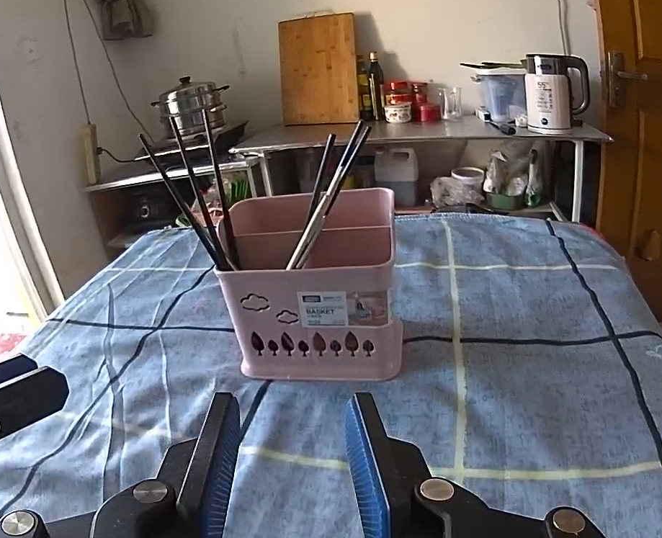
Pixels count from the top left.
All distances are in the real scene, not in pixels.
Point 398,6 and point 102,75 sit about 1.22 m from each other.
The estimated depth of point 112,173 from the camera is 1.60 m.
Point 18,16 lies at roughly 1.09 m from the camera.
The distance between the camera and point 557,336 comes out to 0.39 m.
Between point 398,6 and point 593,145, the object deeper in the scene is point 398,6.
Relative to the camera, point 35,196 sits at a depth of 1.30 m.
